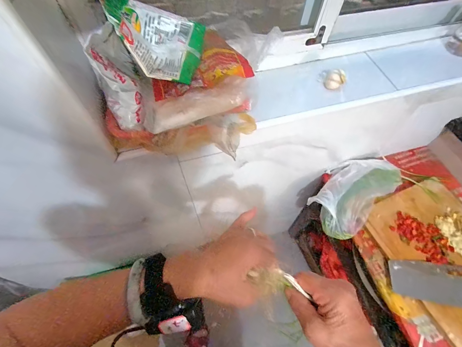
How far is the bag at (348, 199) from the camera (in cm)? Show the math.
Endpoints: (387, 160), (323, 231)
True size ≈ 28.8 cm
Size in pixels = √((387 - 323)² + (231 - 160)²) = 96 px
Focal length ≈ 230 px
Depth = focal length × true size / size in pixels = 230 × 28.8 / 96 = 69.0 cm
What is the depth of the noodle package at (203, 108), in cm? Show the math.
Endpoints: (143, 122), (251, 89)
True size ≈ 17.4 cm
Size in pixels = √((251 - 143)² + (122 - 89)²) = 113 px
Depth = focal length × true size / size in pixels = 230 × 17.4 / 113 = 35.4 cm
